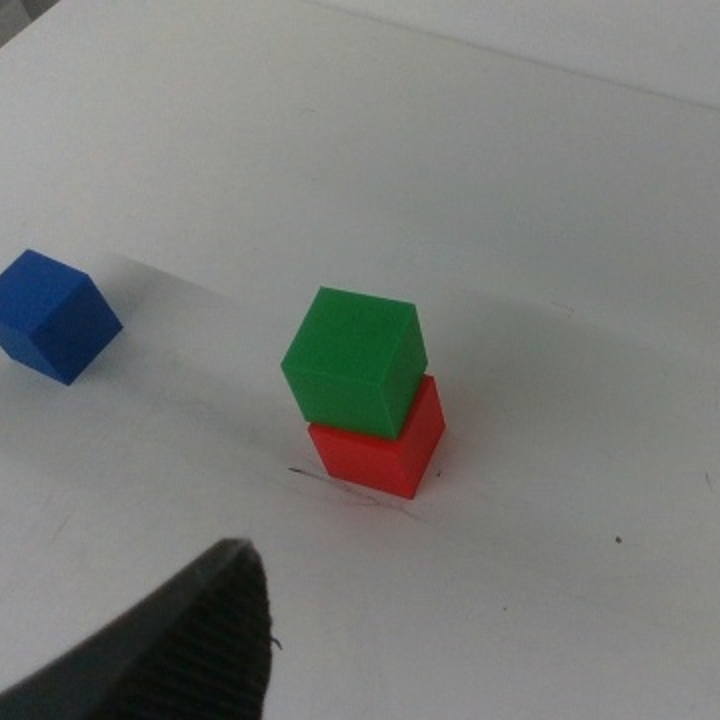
Distance (the red cube @ (381, 463), the blue cube @ (43, 311))	0.215 metres
the green cube @ (355, 363) physical width	0.065 metres
